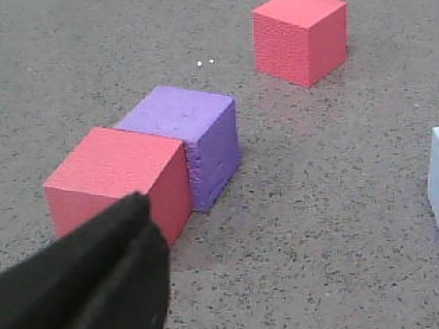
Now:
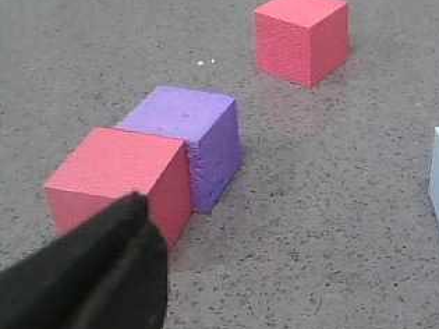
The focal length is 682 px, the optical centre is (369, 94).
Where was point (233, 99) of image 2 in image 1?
[232, 99]
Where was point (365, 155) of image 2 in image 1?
[364, 155]
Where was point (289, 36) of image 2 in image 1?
[287, 37]
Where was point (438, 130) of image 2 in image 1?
[436, 130]
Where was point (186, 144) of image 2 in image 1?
[184, 144]
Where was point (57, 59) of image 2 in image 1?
[56, 59]
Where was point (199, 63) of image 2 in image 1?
[198, 63]
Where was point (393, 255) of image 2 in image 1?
[391, 255]
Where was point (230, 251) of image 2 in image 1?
[229, 251]
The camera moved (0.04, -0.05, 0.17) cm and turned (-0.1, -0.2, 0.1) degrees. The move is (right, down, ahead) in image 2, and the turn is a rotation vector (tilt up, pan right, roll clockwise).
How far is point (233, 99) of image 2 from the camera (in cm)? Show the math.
Same point in image 1: (232, 99)
Lens distortion: small
With the camera's turn undone = (232, 99) rotated by (0.1, 0.2, -0.1) degrees = (234, 98)
Disparity in x = 234 - 233 = 1 px, too small to triangulate
Depth ~ 47.7 cm
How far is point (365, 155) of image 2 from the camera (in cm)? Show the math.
Same point in image 1: (364, 155)
Lens distortion: small
With the camera's turn undone = (364, 155) rotated by (0.1, 0.2, -0.1) degrees = (366, 154)
Disparity in x = 366 - 365 = 1 px, too small to triangulate
Depth ~ 52.2 cm
